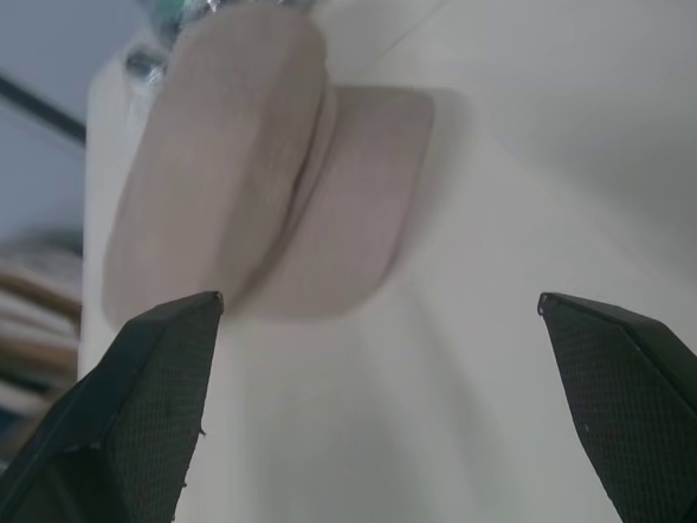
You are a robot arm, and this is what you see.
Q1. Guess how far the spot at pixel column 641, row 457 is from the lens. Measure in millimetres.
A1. 70 mm

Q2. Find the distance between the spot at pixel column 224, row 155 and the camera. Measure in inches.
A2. 9 in

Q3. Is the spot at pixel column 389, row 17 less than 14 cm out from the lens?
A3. no

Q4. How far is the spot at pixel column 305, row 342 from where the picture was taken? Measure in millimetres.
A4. 276 mm

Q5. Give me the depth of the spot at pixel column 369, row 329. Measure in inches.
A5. 10 in

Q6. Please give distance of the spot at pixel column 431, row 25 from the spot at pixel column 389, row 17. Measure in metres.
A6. 0.04 m

